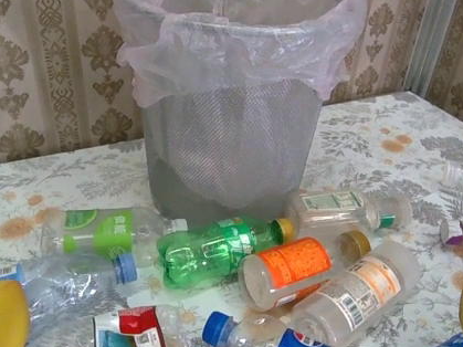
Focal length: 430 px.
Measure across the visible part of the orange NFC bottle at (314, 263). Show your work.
Physical size ≈ 15.8 cm
Edges: (241, 288), (369, 246)
Apparent size = sqrt((369 - 241)^2 + (288 - 246)^2) = 135 px
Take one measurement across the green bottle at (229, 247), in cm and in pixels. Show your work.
Physical size ≈ 16.0 cm
Edges: (162, 265), (293, 231)
Apparent size = sqrt((293 - 162)^2 + (265 - 231)^2) = 135 px
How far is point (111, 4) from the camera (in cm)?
62.2
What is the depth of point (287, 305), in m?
0.470
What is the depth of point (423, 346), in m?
0.439
